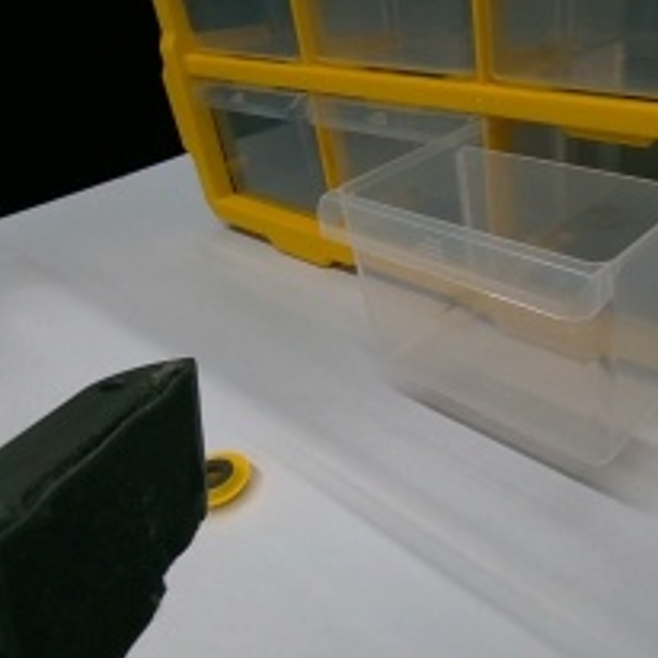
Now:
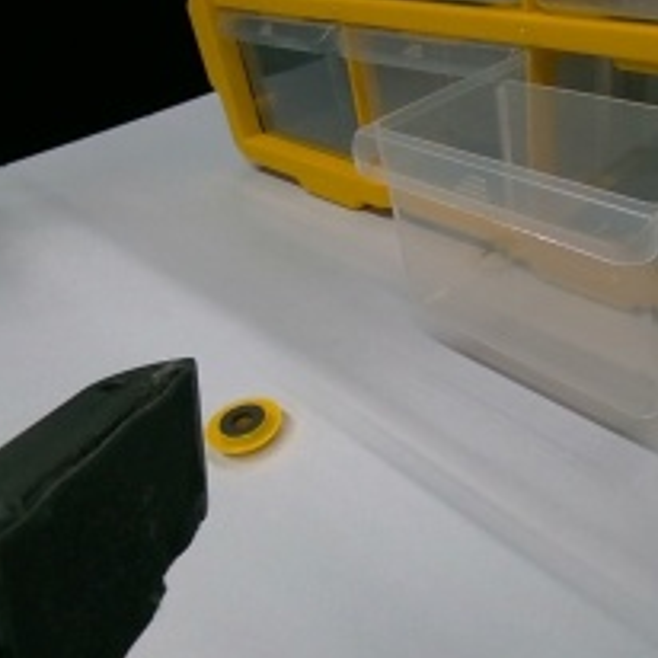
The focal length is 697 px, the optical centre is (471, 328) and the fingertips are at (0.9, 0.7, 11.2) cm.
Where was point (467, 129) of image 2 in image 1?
[430, 191]
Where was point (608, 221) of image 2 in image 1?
[554, 280]
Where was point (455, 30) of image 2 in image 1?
[416, 100]
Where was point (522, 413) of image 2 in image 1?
[484, 461]
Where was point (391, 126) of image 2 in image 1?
[355, 190]
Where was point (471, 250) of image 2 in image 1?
[434, 305]
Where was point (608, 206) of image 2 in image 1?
[554, 266]
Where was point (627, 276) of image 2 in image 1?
[582, 328]
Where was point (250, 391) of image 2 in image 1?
[220, 446]
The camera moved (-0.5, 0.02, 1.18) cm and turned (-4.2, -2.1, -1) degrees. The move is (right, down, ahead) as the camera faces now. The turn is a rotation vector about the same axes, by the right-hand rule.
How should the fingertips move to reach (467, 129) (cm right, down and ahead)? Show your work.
In image 1: (430, 191)
Lens distortion: small, but the point shifts too little to triangulate reliably
Depth by eye ~ 27.6 cm
Right of the camera = (x - centre x) * depth / focal length = (467 - 471) * 27.6 / 697 = -0.2 cm
Down from the camera = (y - centre y) * depth / focal length = (129 - 328) * 27.6 / 697 = -7.9 cm
Offset = (right, down, depth) - fingertips = (-0.2, -7.9, 27.6) - (0.9, 0.7, 11.2) = (-1.1, -8.6, 16.4) cm
Between the fingers? no
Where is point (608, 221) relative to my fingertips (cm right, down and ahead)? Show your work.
In image 1: (554, 280)
Lens distortion: small
Without the rotation = (554, 280) rotated by (4.2, 2.1, 1) degrees = (582, 230)
Disparity in x = 582 - 608 = -26 px
Pixels from centre = 582 - 471 = 111 px
Depth = (focal length * move right - pixels from centre * move ahead) / disparity = (697 * (-0.5) - 111 * 1.18) / (-26) = (-348.5 - 130.98) / (-26) = -479.48 / (-26) = 18.4 cm
Right of the camera = (x - centre x) * depth / focal length = (608 - 471) * 18.4 / 697 = 3.6 cm
Down from the camera = (y - centre y) * depth / focal length = (221 - 328) * 18.4 / 697 = -2.8 cm
Offset = (right, down, depth) - fingertips = (3.6, -2.8, 18.4) - (0.9, 0.7, 11.2) = (2.7, -3.5, 7.2) cm
Between the fingers? no
